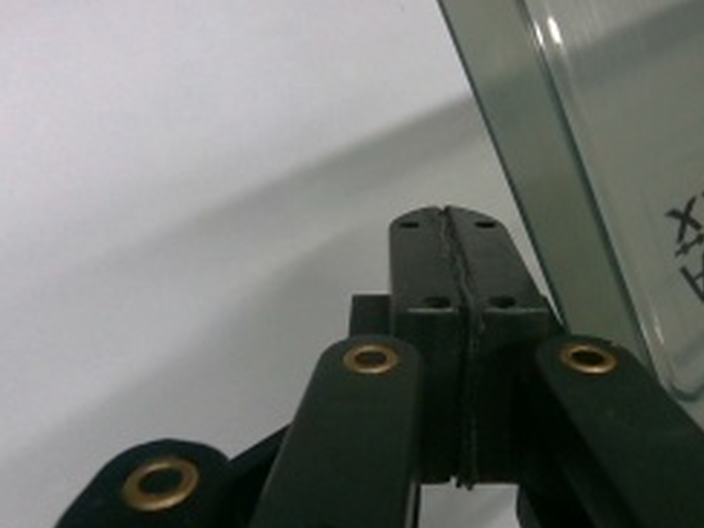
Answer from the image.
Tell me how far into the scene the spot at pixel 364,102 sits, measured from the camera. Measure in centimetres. It's 14 cm away.
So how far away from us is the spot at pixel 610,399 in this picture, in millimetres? I'd say 67 mm.
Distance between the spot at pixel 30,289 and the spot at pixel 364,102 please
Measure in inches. Looks like 3 in.
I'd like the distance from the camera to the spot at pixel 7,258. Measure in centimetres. Depth: 11 cm.
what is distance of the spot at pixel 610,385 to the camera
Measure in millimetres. Its depth is about 70 mm.
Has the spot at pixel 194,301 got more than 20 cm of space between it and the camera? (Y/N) N
